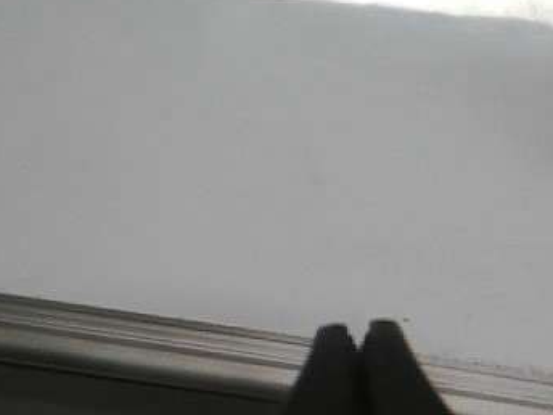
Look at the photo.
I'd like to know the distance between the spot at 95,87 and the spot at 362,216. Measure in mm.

111 mm

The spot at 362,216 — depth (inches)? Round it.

11 in

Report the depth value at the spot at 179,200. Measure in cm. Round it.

29 cm

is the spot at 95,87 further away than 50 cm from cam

no

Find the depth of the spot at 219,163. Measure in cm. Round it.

29 cm

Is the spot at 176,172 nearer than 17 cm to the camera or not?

no

